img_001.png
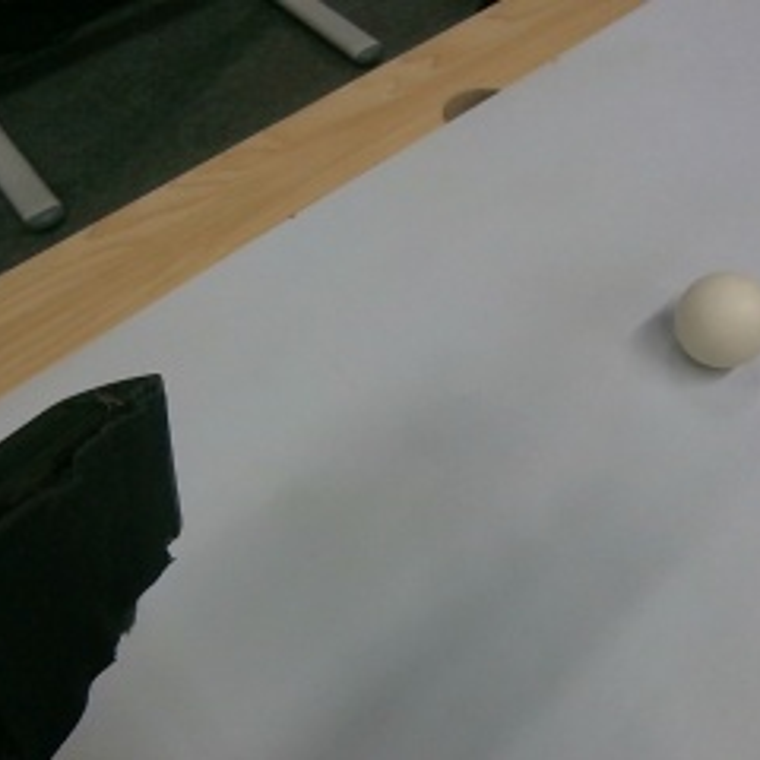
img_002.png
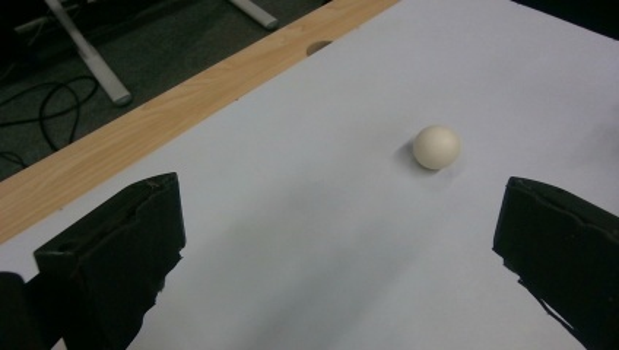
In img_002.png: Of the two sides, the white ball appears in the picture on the right.
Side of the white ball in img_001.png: right.
